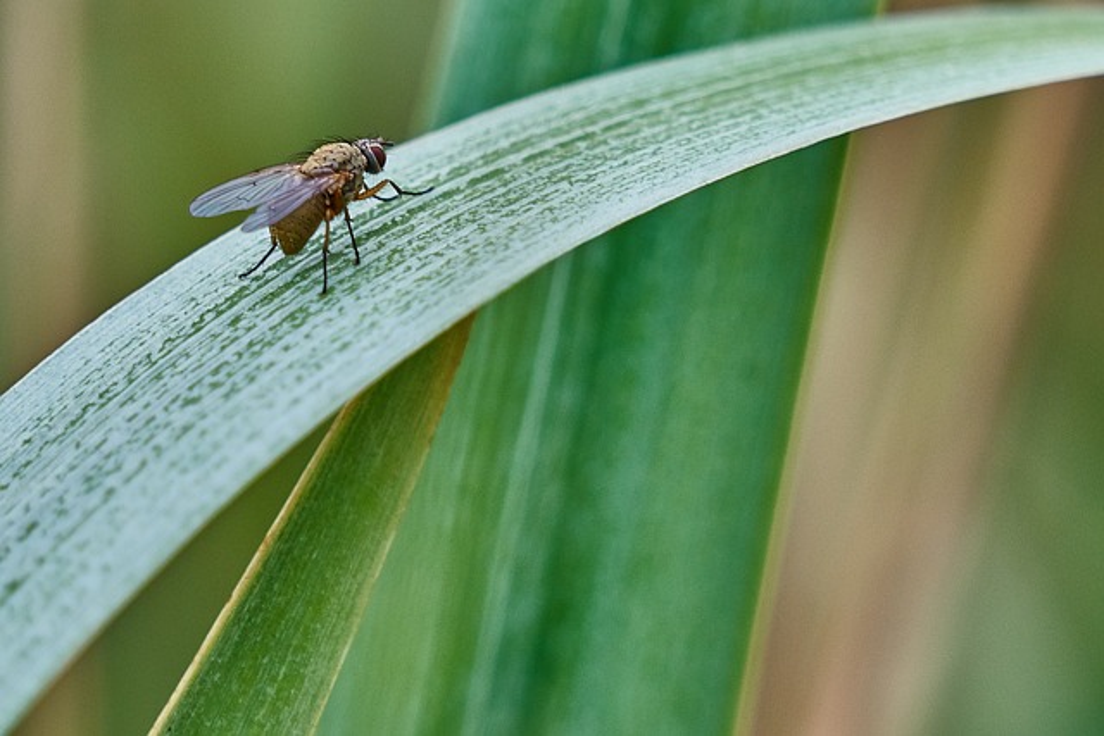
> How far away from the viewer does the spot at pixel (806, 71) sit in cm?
Roughly 6.6 centimeters.
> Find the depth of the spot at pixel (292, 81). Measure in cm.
About 9.7 centimeters.
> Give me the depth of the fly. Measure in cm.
6.8 centimeters or so.
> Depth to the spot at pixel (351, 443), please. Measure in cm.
Around 5.4 centimeters.
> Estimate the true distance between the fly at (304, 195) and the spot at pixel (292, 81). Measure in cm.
Roughly 3.1 centimeters.
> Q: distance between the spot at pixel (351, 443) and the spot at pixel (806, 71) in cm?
Looks like 2.4 centimeters.
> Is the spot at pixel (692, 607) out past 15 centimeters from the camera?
no
